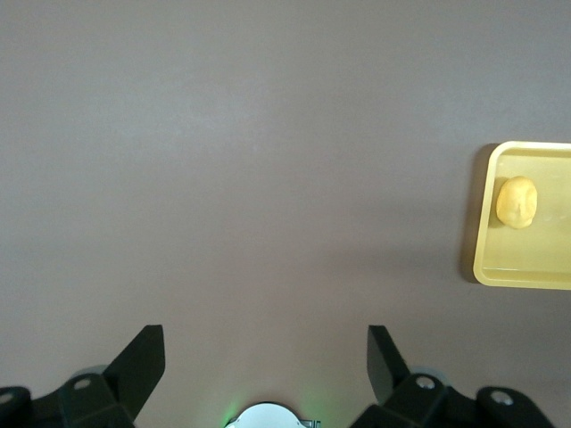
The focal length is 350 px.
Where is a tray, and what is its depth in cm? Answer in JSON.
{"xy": [530, 258], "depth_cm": 62.8}
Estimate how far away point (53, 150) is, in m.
0.641
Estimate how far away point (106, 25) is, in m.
0.598
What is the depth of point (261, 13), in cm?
58.2
